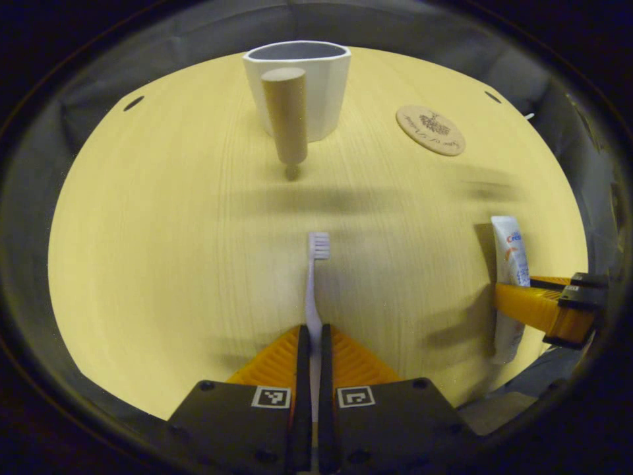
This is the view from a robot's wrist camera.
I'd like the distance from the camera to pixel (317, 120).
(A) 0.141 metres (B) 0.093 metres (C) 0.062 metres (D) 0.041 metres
A
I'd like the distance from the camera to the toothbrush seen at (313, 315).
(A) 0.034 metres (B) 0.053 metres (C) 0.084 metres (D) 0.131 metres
D
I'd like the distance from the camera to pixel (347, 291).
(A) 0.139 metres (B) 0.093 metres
A
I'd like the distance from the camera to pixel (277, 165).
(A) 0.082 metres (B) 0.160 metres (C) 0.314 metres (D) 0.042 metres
B
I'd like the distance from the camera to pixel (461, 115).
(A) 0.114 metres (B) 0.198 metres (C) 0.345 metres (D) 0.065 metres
B
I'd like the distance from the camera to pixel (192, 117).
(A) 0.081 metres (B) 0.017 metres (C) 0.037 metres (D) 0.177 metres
D
